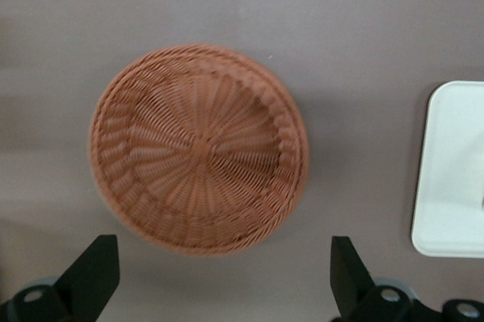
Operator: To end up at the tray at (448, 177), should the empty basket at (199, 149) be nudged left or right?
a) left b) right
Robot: b)
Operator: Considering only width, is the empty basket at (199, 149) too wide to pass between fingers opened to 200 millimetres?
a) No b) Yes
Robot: b)
